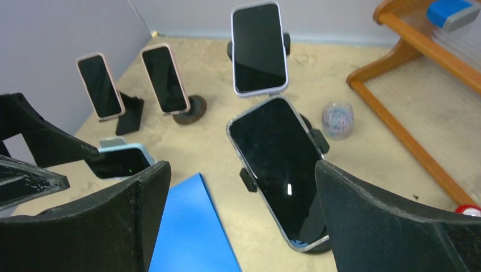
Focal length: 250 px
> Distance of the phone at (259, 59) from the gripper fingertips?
roughly 234 millimeters
